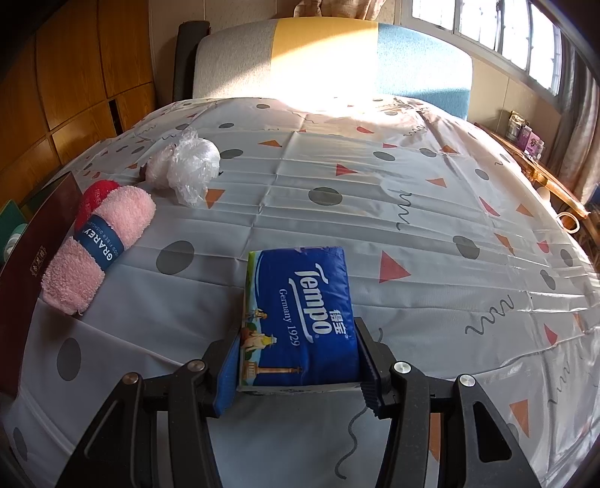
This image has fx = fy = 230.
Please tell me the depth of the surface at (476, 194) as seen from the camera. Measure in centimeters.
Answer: It's roughly 23.1 centimeters from the lens.
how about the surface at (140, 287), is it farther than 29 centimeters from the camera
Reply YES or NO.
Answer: NO
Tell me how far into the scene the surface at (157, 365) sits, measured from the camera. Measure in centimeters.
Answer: That's 10.1 centimeters.
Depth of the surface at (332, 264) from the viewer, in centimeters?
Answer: Roughly 11.6 centimeters.
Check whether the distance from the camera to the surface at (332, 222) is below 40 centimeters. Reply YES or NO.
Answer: YES
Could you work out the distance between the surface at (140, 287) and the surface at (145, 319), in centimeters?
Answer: Straight line: 2.7 centimeters.
